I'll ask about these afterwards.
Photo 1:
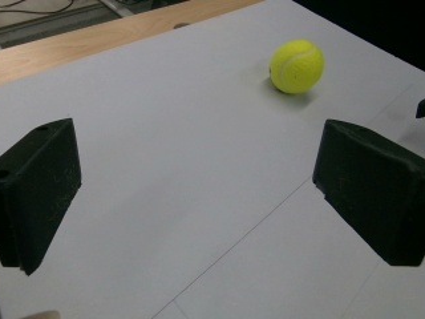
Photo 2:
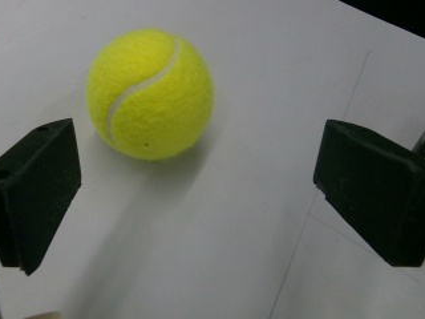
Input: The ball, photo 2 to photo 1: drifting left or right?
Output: right
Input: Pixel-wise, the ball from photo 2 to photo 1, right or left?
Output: right
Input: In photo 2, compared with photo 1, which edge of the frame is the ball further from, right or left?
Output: right
